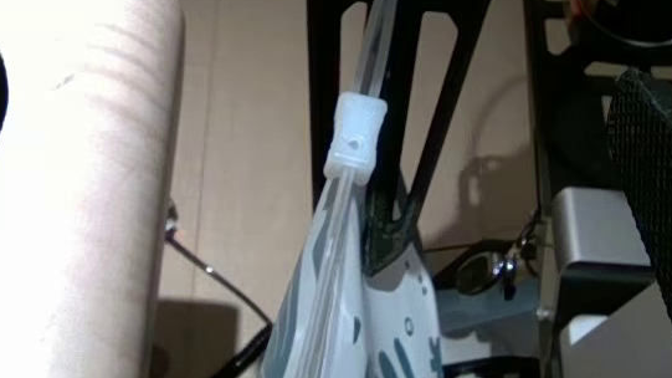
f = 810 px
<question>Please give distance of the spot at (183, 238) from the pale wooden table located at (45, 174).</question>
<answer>824 millimeters.</answer>
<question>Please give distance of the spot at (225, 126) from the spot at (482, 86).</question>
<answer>422 millimeters.</answer>
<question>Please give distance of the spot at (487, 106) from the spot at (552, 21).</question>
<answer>657 millimeters.</answer>
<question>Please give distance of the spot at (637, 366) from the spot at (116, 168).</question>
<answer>272 millimeters.</answer>
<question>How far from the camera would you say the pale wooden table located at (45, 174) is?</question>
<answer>324 millimeters.</answer>
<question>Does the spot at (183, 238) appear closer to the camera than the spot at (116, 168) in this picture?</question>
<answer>Nope.</answer>
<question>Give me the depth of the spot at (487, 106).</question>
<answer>1315 millimeters.</answer>
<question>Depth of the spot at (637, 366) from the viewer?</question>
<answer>422 millimeters.</answer>
